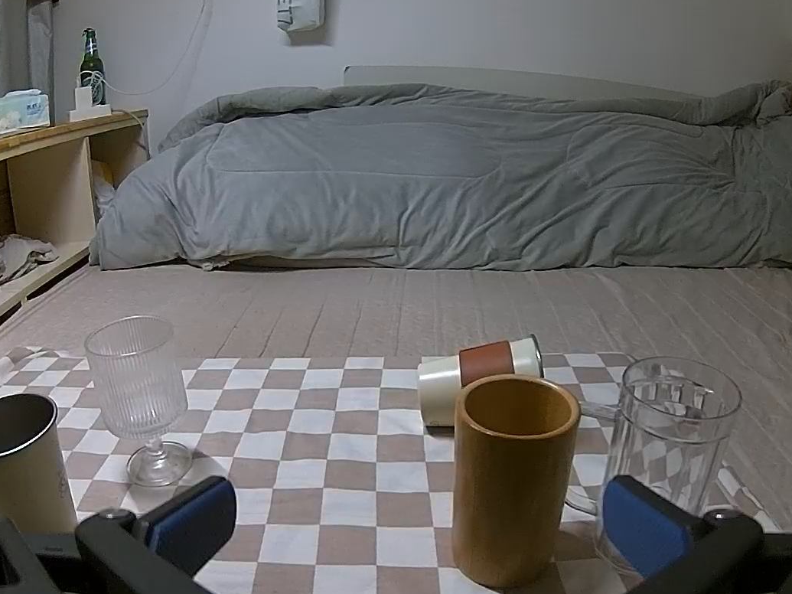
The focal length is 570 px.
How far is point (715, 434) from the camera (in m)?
0.287
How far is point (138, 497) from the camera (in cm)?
39.6
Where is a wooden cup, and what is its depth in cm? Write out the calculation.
Position in the image: (490, 476)
Endpoints: (454, 480), (567, 483)
Span in the image = sqrt((567 - 454)^2 + (483 - 480)^2) = 113 px
Actual span: about 6.4 cm
Depth = focal length * actual span / span in the image = 570 * 6.4 / 113 = 32.3 cm
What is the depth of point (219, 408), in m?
0.516
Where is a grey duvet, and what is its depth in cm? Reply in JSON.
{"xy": [401, 175], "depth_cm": 114.3}
